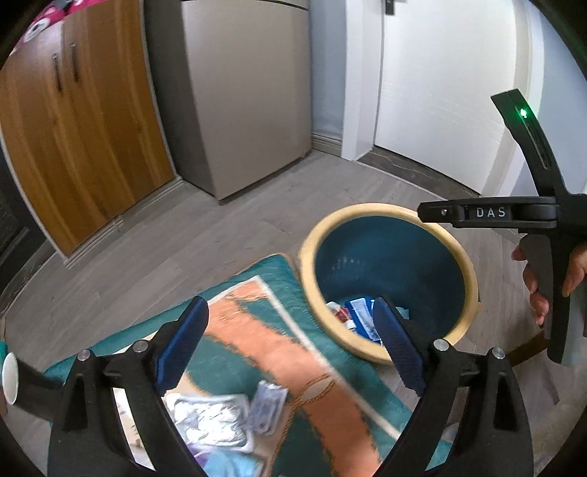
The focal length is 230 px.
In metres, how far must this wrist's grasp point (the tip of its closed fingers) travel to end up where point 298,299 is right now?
0.149

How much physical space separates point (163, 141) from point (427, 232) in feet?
2.954

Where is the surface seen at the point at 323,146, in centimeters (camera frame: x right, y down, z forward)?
(17.2, -49.2, 109.8)

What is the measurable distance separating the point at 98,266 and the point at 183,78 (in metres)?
0.730

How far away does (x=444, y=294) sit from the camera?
30.4 cm

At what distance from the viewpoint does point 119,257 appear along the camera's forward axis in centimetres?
65.8

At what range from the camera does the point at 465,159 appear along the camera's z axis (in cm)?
84.2

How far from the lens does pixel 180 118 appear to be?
0.635 m

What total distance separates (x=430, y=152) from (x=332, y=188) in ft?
2.125

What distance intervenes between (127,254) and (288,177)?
72.3cm

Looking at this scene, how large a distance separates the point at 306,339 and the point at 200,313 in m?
0.169

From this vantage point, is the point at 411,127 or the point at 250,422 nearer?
the point at 250,422

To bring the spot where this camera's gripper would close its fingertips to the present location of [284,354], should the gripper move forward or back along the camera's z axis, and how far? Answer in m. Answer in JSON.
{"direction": "forward", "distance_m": 0.098}

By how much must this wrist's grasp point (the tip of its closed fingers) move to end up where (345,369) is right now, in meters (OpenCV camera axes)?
(0.059, 0.104, 0.079)

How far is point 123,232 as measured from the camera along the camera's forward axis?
73.6 cm

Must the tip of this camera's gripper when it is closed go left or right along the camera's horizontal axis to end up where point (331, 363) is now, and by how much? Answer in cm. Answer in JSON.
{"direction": "right", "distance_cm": 4.5}

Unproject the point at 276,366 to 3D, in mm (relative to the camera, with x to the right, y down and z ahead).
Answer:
(-16, 138, 221)

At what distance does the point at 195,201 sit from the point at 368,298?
0.741 meters

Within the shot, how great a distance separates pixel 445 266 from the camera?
0.306m

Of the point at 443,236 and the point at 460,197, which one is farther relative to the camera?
the point at 460,197

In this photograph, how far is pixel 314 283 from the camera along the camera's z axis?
0.858ft

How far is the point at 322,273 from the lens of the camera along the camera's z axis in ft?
1.161

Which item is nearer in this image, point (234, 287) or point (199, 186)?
point (234, 287)

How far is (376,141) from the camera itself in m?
1.171

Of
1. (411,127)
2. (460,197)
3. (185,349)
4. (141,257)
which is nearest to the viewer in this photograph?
(185,349)

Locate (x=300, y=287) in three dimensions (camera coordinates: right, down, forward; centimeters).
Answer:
(1.3, 6.2, 29.6)

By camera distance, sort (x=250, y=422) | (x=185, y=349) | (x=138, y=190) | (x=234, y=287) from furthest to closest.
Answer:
(x=138, y=190), (x=234, y=287), (x=250, y=422), (x=185, y=349)
